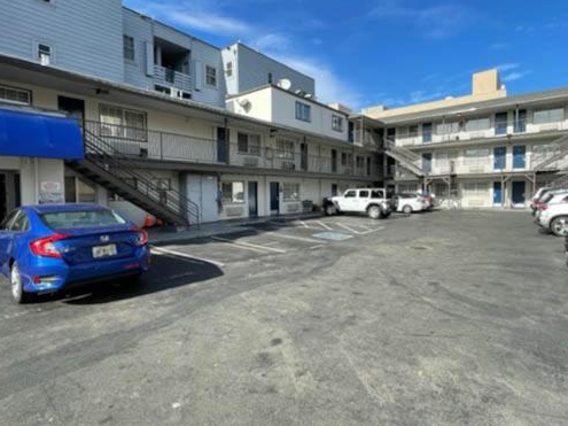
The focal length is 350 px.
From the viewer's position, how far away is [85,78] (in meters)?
12.3

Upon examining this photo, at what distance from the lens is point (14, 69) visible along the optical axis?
1113cm

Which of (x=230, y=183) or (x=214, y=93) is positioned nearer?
(x=230, y=183)

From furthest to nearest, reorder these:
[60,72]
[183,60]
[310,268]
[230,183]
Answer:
[183,60] → [230,183] → [60,72] → [310,268]

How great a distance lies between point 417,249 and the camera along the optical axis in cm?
1097

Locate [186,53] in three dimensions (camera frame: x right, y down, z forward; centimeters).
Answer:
(-704, -1144, 2636)

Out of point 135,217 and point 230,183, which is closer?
point 135,217

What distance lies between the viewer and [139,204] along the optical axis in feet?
43.8

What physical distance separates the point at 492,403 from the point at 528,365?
0.97m

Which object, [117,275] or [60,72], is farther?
[60,72]

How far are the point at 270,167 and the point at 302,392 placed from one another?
66.1 feet

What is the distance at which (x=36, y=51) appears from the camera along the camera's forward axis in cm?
1750

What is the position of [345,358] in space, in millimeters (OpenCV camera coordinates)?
(662, 1561, 3662)

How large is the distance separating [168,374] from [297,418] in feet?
4.67

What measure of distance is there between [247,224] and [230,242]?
18.7 feet

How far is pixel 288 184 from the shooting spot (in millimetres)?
24891

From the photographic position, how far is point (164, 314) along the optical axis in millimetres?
5129

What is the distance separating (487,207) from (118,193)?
2980 cm

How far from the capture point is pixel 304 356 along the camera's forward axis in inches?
147

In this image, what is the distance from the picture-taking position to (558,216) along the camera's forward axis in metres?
12.5

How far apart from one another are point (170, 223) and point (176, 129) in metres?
5.46

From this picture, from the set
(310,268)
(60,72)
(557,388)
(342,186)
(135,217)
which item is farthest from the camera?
(342,186)

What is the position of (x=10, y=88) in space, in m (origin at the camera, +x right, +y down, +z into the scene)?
(-9.17, -4.13, 12.20)
